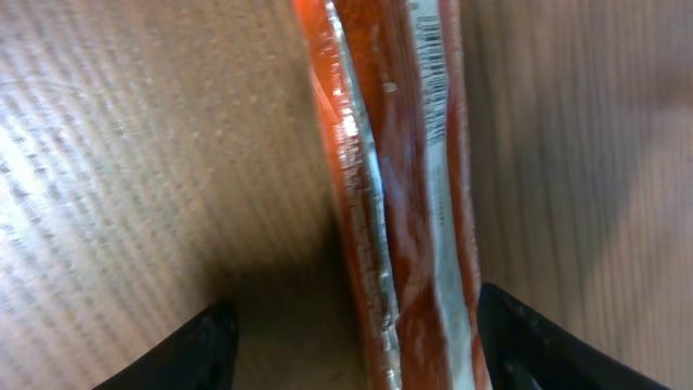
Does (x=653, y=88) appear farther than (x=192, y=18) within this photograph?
Yes

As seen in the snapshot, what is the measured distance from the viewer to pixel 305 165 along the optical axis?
0.10 metres

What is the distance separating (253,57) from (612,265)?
170mm

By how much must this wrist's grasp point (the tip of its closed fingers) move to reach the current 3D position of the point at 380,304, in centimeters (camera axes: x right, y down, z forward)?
(1.0, -0.6, -0.5)

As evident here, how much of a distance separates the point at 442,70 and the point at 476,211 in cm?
5.4

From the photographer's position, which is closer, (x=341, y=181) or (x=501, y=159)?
(x=341, y=181)

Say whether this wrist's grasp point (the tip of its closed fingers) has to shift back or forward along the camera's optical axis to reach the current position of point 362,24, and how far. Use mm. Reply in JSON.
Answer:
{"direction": "back", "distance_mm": 21}

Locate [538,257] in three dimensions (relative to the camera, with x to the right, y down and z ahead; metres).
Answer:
(0.076, 0.025, 0.136)

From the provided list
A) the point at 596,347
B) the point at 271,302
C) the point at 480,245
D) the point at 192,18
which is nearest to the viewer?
the point at 192,18

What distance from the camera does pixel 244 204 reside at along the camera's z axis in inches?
3.61

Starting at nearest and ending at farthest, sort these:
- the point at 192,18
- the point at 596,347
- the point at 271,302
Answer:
the point at 192,18, the point at 271,302, the point at 596,347

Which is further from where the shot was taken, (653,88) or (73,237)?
(653,88)

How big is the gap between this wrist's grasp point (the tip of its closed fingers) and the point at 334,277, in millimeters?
14

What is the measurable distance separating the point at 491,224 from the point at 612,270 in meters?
0.08

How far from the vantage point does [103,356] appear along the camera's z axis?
0.286 ft

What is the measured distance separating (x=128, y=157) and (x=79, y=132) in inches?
0.41

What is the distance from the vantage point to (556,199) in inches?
5.22

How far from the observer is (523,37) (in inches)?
4.39

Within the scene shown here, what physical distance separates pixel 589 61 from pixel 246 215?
0.13 m

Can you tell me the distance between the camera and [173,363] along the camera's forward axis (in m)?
0.06

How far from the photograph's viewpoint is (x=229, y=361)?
0.09 m

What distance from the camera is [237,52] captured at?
0.274ft

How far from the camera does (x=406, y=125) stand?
0.08m

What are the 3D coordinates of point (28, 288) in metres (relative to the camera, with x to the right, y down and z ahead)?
(-0.071, 0.021, 0.078)

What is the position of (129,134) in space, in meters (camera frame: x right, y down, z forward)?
(-0.048, -0.013, 0.079)

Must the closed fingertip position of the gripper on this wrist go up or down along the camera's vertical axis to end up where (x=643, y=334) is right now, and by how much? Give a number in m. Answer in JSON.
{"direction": "down", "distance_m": 0.036}
